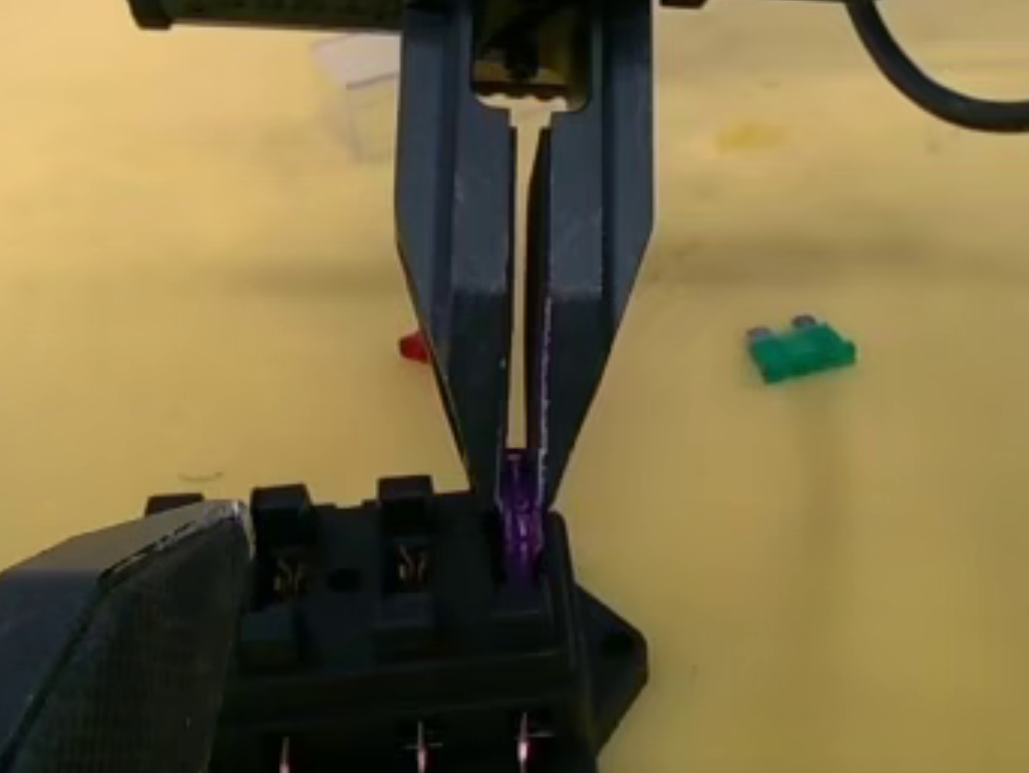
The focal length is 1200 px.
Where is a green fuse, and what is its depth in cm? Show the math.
Location: (810, 350)
Opposite edges: (753, 358), (844, 337)
Size in the image = sqrt((844 - 753)^2 + (358 - 337)^2) = 93 px
True size: about 1.9 cm
Depth = focal length * true size / size in the image = 1200 * 1.9 / 93 = 24.5 cm
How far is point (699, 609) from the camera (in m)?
0.183
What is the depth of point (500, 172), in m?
0.157
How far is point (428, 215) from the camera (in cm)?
15.6
